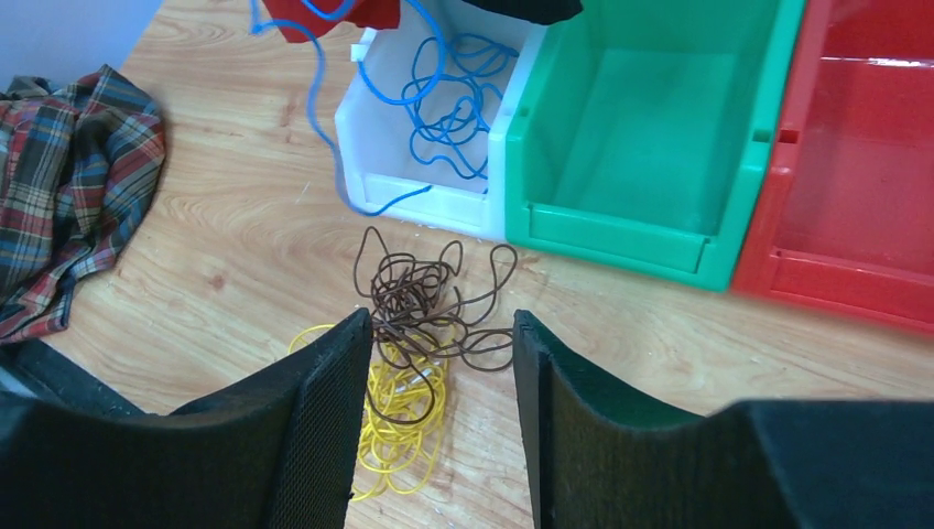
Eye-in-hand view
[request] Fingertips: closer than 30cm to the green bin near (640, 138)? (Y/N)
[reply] Y
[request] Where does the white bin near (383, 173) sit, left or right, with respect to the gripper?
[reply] left
